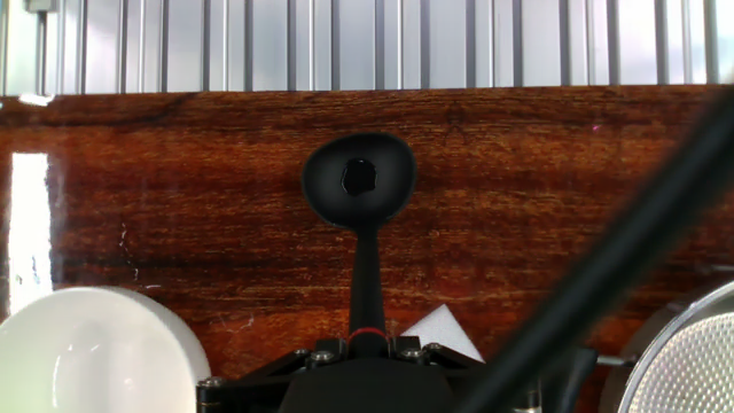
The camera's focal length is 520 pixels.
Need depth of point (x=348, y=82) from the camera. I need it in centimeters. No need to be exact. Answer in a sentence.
Point (x=348, y=82) sits about 47 cm away.
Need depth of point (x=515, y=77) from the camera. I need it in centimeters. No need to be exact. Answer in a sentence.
Point (x=515, y=77) sits about 46 cm away.
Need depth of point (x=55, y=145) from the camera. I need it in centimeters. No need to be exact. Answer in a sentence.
Point (x=55, y=145) sits about 48 cm away.
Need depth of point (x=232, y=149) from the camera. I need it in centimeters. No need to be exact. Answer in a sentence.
Point (x=232, y=149) sits about 47 cm away.
